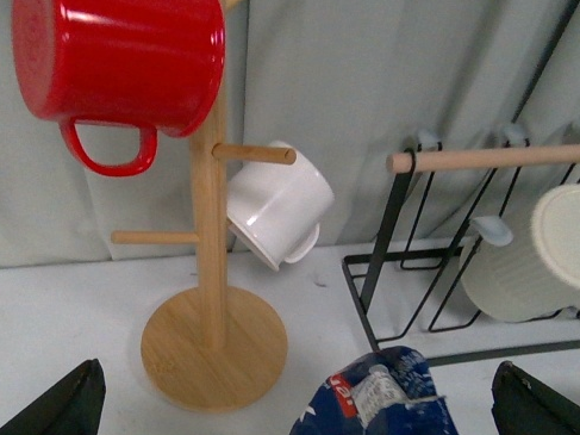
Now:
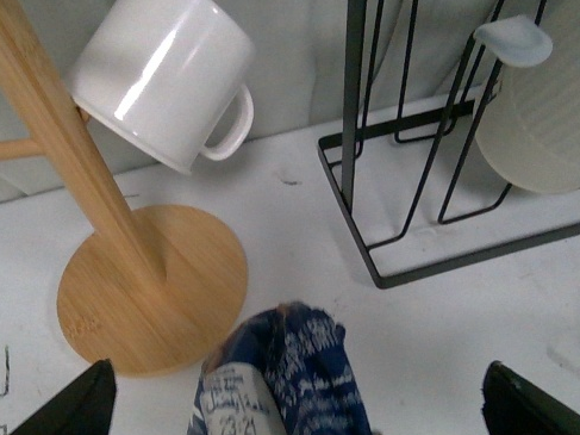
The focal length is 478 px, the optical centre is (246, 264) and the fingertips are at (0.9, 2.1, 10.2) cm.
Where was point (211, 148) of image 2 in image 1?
[288, 254]
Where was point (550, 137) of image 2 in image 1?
[508, 285]
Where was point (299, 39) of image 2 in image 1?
[347, 190]
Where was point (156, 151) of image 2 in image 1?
[267, 253]
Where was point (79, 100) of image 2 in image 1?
[227, 213]
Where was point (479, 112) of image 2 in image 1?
[467, 261]
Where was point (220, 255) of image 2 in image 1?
[269, 330]
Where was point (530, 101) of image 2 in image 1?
[498, 262]
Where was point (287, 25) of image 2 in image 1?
[343, 181]
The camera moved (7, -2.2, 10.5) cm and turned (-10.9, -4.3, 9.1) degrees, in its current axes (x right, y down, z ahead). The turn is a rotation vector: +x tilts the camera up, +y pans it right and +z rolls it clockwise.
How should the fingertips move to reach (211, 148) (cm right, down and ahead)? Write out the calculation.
Same point in image 1: (288, 254)
Lens distortion: small
With the camera's turn undone = (288, 254) rotated by (10.9, 4.3, -9.1) degrees = (316, 152)
Parallax in x = 316 - 211 = 105 px
Pixels from centre = 316 - 246 = 70 px
Depth = (focal length * move right - pixels from centre * move ahead) / parallax = (478 * 7 - 70 * 10.5) / 105 = (3346 - 735) / 105 = 2611 / 105 = 24.9 cm
Right of the camera = (x - centre x) * depth / focal length = (211 - 246) * 24.9 / 478 = -1.8 cm
Down from the camera = (y - centre y) * depth / focal length = (148 - 264) * 24.9 / 478 = -6.0 cm
Offset = (right, down, depth) - fingertips = (-1.8, -6.0, 24.9) - (0.9, 2.1, 10.2) = (-2.7, -8.1, 14.7) cm
Between the fingers? no
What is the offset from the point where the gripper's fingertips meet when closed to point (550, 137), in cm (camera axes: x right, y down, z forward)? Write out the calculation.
Same point in image 1: (508, 285)
Lens distortion: small
With the camera's turn undone = (508, 285) rotated by (10.9, 4.3, -9.1) degrees = (555, 145)
Parallax in y = 145 - 137 = 8 px, too small to triangulate
Estimated depth ~ 20.8 cm
Right of the camera ~ 13.4 cm
Down from the camera ~ -5.6 cm
Offset = (right, down, depth) - fingertips = (13.4, -5.6, 20.8) - (0.9, 2.1, 10.2) = (12.5, -7.7, 10.6) cm
Between the fingers? no
